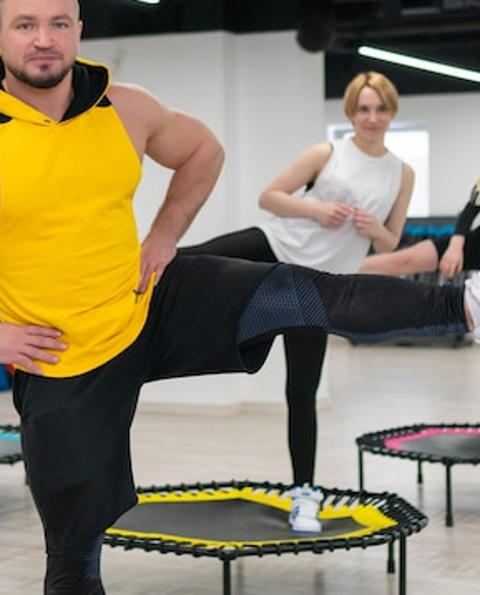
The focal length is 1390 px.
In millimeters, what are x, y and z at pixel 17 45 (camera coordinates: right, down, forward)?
(-413, -466, 2584)

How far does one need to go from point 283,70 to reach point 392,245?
514 cm

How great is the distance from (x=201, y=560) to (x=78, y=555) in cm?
273

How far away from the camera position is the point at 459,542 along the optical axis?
5.44 m

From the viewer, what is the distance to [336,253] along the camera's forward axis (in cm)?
468

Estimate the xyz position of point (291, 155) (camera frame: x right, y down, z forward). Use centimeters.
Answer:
(35, -98, 962)

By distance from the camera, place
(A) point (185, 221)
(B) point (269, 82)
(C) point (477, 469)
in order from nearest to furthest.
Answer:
(A) point (185, 221)
(C) point (477, 469)
(B) point (269, 82)

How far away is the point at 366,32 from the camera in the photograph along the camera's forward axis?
1333 cm

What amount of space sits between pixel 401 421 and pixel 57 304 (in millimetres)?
6649

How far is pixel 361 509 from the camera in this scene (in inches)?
193

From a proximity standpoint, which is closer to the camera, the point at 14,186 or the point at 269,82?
the point at 14,186

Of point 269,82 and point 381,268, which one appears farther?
point 269,82

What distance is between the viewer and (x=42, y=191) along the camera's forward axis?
2.54 m

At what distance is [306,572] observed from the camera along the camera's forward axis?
5075 mm

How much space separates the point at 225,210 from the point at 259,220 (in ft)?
0.84

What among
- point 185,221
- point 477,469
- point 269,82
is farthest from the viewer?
point 269,82

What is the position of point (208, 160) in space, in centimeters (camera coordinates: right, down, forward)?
(-7, -30, 303)

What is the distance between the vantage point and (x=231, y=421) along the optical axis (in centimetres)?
933

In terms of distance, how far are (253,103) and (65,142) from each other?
721 cm

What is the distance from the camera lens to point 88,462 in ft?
8.58

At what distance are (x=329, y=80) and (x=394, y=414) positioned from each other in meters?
8.28

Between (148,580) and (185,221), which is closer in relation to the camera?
(185,221)

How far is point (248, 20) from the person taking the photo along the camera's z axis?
32.2 ft
